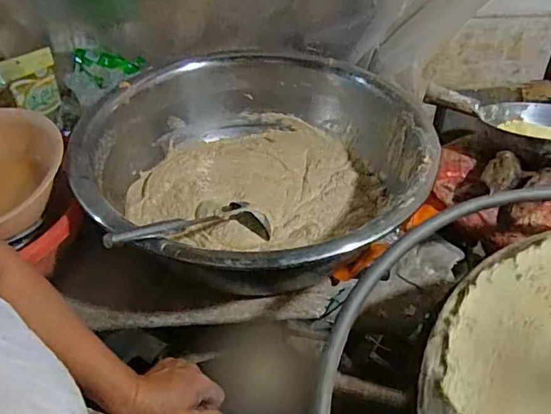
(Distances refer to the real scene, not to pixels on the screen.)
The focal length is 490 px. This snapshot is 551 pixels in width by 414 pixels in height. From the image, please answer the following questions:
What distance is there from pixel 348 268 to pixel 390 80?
0.402 m

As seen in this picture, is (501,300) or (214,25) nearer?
(501,300)

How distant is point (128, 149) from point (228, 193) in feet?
0.689

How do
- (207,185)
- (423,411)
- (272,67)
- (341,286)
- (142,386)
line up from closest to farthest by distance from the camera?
(423,411) < (142,386) < (341,286) < (207,185) < (272,67)

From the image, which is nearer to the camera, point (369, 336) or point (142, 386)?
point (142, 386)

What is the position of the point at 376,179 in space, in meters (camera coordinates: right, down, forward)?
(0.197, -0.053, 0.950)

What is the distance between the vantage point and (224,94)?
1060 millimetres

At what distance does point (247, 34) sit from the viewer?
103.7 cm

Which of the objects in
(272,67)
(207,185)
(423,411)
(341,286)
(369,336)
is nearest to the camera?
(423,411)

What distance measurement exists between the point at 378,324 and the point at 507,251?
0.225 m

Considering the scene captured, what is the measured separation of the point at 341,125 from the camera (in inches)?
40.89

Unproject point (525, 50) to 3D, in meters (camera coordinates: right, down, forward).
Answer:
(0.569, -0.357, 1.118)

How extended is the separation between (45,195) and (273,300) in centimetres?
40.0

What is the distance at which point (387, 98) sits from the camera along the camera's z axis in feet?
3.058

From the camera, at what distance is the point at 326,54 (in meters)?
1.039

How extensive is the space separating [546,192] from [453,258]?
195mm

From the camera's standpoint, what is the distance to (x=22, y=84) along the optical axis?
0.939m

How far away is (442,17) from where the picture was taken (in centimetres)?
101.7

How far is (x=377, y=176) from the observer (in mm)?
950

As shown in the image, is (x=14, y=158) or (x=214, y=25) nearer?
(x=14, y=158)

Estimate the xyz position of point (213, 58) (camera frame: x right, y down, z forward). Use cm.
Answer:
(-13.0, -31.1, 101.4)

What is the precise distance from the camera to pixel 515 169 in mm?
864

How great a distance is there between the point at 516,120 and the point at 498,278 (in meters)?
0.573
